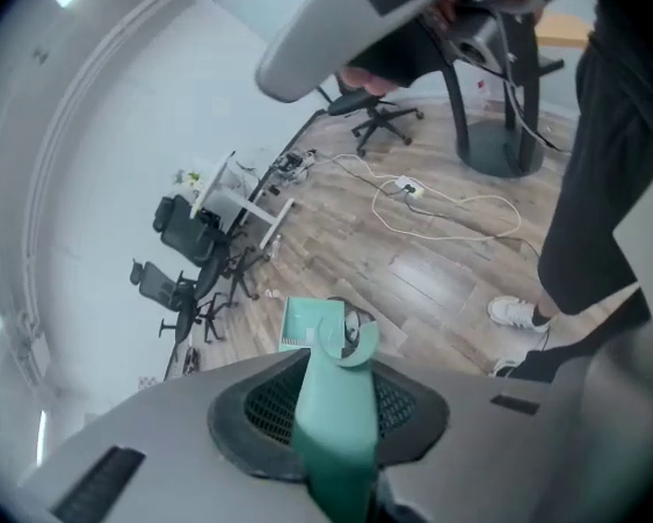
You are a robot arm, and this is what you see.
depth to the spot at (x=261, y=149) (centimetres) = 230.1
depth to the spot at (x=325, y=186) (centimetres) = 153.7
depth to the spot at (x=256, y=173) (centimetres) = 243.5
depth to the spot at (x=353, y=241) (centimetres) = 111.9
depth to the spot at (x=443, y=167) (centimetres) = 92.6
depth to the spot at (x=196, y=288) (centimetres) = 139.6
